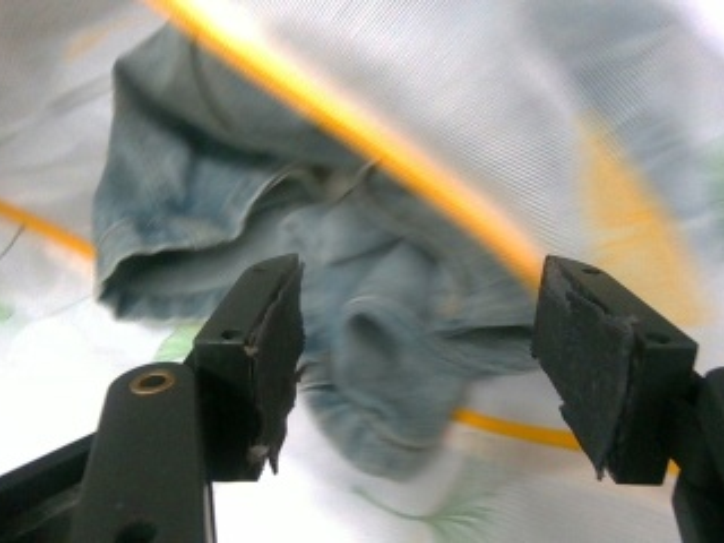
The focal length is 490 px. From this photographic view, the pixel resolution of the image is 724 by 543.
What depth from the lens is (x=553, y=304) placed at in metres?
0.095

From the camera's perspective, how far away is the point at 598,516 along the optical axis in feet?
0.529

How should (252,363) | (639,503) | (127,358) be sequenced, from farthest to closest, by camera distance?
(127,358), (639,503), (252,363)

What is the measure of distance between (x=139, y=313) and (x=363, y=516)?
0.436ft

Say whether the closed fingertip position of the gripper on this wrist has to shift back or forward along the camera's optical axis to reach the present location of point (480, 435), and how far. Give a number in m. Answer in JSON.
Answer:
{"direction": "forward", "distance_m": 0.069}

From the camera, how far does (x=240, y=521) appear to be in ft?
0.581

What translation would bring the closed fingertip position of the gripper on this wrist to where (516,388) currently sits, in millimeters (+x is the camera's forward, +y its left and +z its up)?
(75, -49, -38)

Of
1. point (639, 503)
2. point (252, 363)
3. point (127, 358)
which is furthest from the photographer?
point (127, 358)

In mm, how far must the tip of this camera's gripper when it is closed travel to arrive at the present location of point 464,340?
79

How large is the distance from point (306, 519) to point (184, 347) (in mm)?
92

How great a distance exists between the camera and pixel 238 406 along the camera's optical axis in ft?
0.242

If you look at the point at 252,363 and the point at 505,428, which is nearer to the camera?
the point at 252,363

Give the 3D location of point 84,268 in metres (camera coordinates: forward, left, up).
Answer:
(0.256, 0.143, 0.002)

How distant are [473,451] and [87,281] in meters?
0.203

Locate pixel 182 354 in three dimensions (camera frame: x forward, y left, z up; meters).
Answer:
(0.219, 0.079, -0.037)

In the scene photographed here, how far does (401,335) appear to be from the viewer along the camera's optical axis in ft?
0.601

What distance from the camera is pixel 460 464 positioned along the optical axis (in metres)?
0.177

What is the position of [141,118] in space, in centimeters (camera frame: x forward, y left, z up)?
(22.0, 9.8, 6.8)

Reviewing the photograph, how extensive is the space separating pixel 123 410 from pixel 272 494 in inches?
5.27

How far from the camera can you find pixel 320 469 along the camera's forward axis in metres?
0.183

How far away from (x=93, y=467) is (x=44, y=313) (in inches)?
8.94

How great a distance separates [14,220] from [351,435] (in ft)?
0.781

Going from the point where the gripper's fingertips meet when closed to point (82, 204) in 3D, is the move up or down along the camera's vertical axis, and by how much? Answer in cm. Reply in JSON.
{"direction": "up", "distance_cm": 4.4}

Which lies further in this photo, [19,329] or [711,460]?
[19,329]

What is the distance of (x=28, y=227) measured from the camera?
280 mm

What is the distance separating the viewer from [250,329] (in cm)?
7.5

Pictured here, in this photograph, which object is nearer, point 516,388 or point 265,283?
point 265,283
